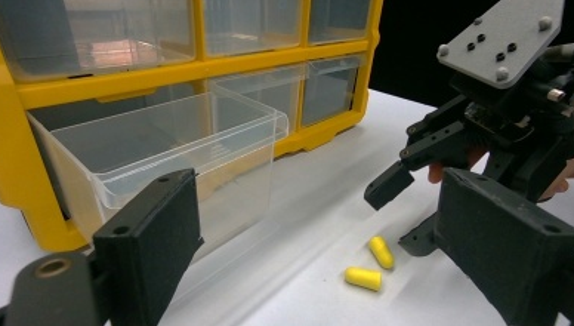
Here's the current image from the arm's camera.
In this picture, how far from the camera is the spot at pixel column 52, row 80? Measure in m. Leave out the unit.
0.189
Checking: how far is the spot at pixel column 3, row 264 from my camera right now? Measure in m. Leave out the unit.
0.213
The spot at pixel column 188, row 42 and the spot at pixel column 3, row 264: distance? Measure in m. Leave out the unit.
0.196
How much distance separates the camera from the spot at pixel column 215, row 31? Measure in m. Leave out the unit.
0.257
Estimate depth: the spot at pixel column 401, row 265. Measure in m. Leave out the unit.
0.238
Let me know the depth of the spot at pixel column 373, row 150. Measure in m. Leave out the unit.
0.410
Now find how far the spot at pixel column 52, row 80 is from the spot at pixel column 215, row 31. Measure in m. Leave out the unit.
0.120
